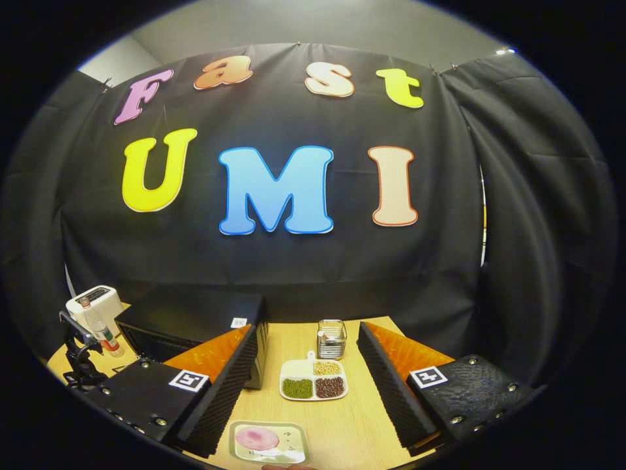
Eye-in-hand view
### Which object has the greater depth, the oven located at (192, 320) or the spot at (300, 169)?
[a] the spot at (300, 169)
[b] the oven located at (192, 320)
[a] the spot at (300, 169)

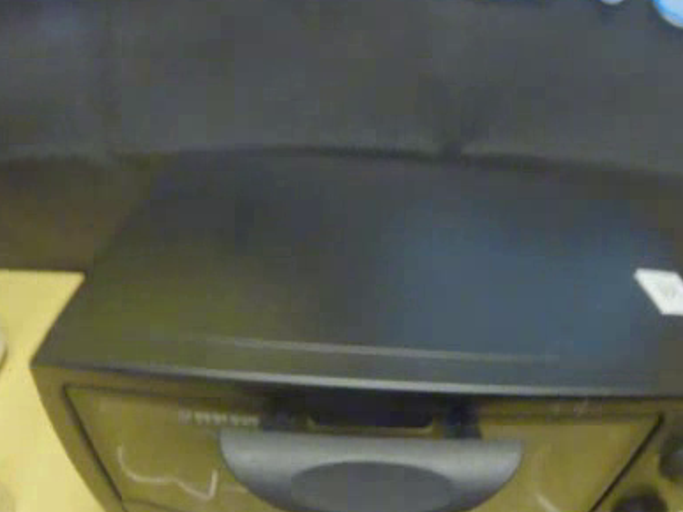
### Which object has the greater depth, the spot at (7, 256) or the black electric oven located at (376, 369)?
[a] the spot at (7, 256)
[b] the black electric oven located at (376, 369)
[a] the spot at (7, 256)

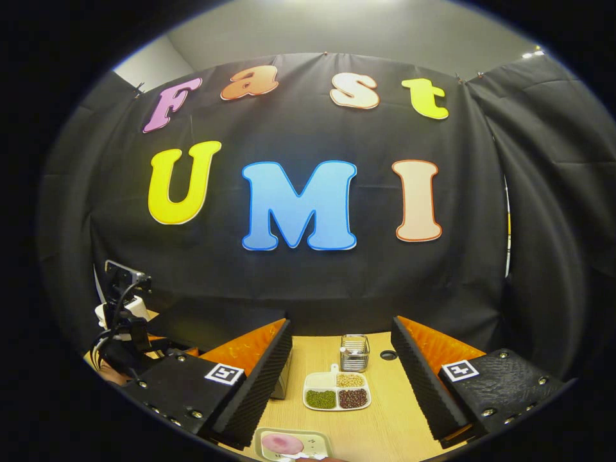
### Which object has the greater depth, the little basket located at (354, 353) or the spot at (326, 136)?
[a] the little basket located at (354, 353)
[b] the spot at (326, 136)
[b] the spot at (326, 136)

